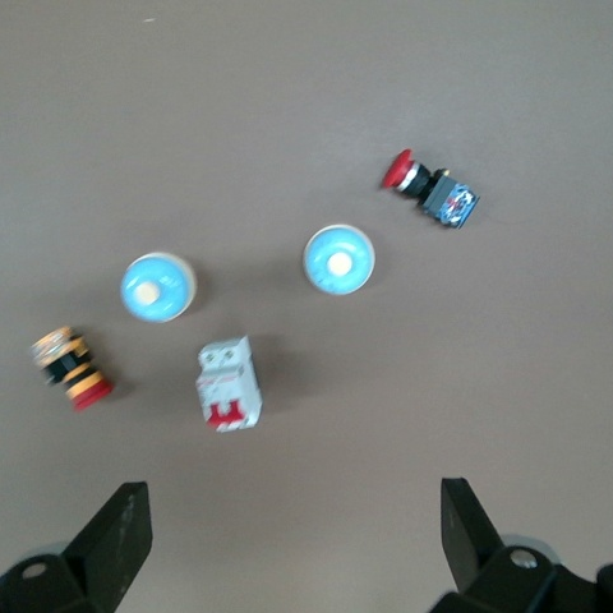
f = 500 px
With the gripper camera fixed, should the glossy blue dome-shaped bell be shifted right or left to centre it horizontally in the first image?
right
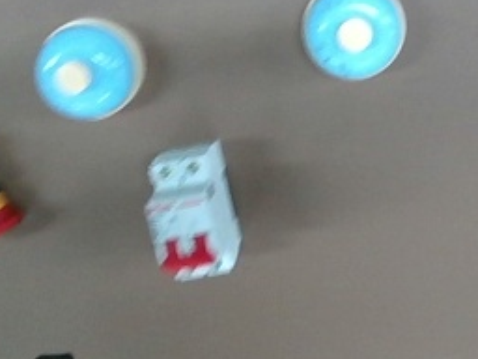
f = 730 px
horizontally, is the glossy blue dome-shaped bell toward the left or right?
left
